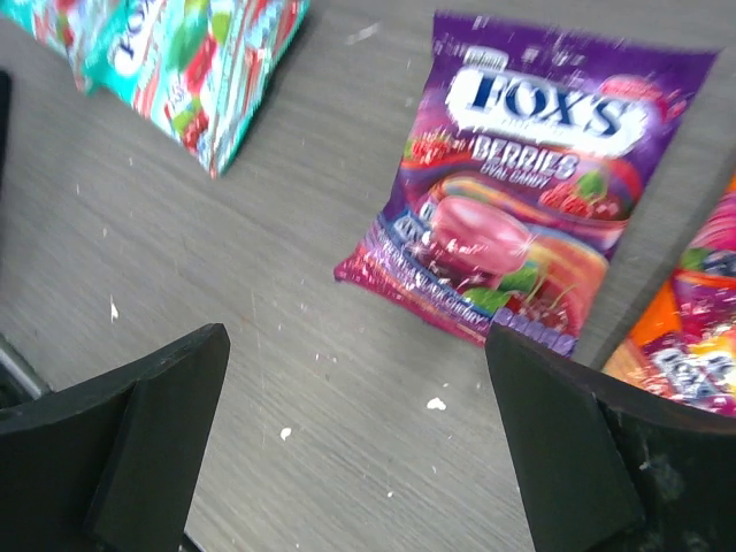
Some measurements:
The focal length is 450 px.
Prompt: How wide does the purple packet near (x=545, y=127) measure?
Response: Something like 0.122 m.

Prompt: Compute the norm of the vector from the glossy green packet near (x=190, y=62) to the purple packet near (x=545, y=127).
Response: 0.254 m or so.

